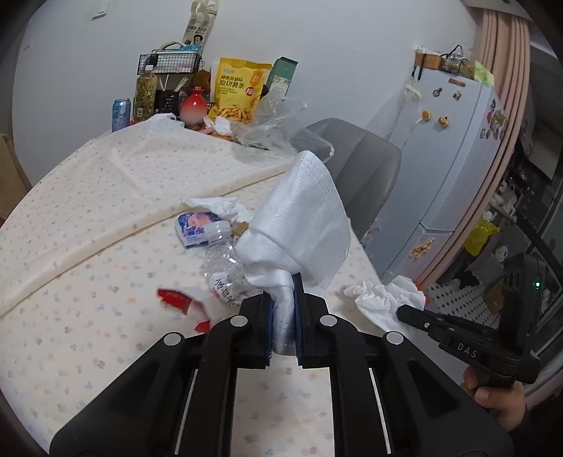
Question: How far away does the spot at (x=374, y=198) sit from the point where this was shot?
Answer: Roughly 67.3 cm

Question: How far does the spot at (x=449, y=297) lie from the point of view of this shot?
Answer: Roughly 145.7 cm

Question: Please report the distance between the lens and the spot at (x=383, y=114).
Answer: Roughly 105.9 cm

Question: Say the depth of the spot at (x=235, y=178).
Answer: Roughly 40.2 cm

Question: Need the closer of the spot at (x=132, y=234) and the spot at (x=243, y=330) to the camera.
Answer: The spot at (x=243, y=330)

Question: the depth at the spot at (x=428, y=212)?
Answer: Roughly 92.5 cm

